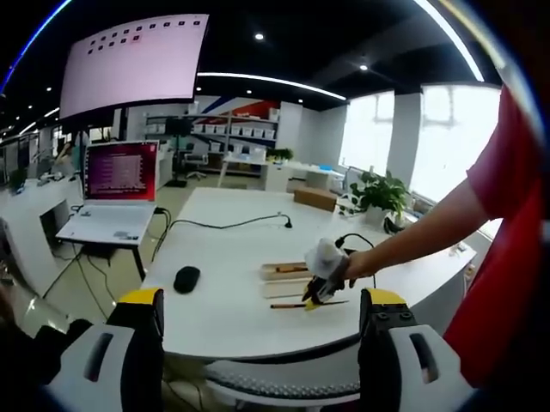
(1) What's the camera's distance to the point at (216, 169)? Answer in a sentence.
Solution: The point at (216, 169) lies at roughly 17.9 feet from the camera.
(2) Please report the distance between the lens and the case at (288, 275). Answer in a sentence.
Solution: The case at (288, 275) appears at a camera distance of 1.8 feet.
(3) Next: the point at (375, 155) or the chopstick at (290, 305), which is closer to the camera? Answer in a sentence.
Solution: Between the chopstick at (290, 305) and the point at (375, 155), the nearer to the camera turns out to be the chopstick at (290, 305).
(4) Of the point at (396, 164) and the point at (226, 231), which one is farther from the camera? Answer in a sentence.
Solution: Out of the point at (226, 231) and the point at (396, 164), the one further from the camera is the point at (396, 164).
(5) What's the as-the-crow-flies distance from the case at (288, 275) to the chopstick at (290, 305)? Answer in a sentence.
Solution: The segment joining the case at (288, 275) and the chopstick at (290, 305) has a length of 0.4 feet.
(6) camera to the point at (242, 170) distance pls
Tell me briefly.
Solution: The depth of the point at (242, 170) is 18.2 feet.
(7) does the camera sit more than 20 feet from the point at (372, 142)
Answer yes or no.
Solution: no
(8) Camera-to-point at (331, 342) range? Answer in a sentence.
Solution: From the lens, the point at (331, 342) is about 1.0 feet away.
